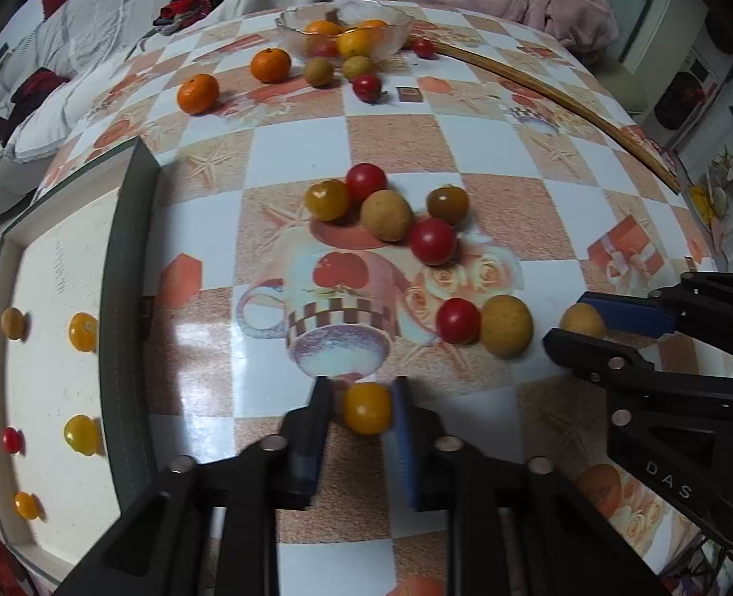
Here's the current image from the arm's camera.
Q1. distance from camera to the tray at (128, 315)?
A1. Close to 12.1 cm.

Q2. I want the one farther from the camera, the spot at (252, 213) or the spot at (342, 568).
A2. That's the spot at (252, 213).

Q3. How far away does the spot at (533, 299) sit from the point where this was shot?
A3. Around 14.4 cm.

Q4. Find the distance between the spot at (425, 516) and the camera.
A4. 10.7 cm or so.

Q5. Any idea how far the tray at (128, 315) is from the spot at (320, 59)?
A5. I'd say 22.9 cm.

